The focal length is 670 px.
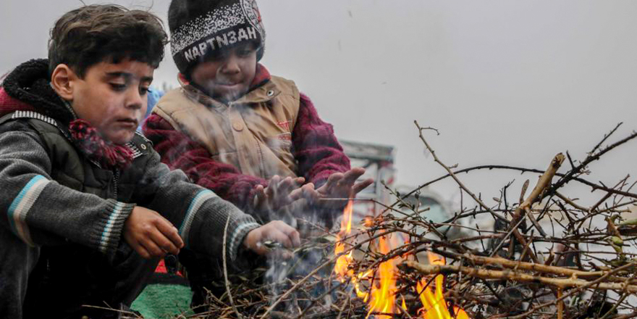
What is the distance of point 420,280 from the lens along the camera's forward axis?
221 centimetres

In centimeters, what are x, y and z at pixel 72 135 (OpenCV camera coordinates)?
(-101, -10, 273)

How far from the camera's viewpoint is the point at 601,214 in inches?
92.7

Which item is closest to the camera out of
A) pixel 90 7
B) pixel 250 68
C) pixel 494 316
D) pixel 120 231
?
pixel 494 316

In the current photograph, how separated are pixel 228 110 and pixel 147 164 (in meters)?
0.60

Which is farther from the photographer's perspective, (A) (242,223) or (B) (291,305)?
(A) (242,223)

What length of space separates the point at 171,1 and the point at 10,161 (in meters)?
1.50

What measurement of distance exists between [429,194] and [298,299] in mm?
9989

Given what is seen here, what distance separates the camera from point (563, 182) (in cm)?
228

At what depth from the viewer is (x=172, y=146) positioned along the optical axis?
3.38 m

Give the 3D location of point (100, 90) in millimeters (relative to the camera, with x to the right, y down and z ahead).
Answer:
(-920, -293, 2818)

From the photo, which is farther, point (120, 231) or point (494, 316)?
point (120, 231)

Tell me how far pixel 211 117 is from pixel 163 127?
0.25 m

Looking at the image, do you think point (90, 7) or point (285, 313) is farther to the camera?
point (90, 7)

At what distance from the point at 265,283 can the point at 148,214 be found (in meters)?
0.53

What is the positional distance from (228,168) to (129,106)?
662 mm

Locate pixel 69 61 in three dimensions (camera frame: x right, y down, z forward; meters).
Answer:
(-1.07, -0.42, 2.86)

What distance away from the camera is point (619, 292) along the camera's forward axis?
76.7 inches

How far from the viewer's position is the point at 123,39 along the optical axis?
2.89 meters

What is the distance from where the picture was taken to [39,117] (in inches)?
107

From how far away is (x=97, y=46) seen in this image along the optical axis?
285 cm

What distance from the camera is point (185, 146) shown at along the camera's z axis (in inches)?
133

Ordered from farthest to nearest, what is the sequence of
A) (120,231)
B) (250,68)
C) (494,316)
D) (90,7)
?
(250,68), (90,7), (120,231), (494,316)
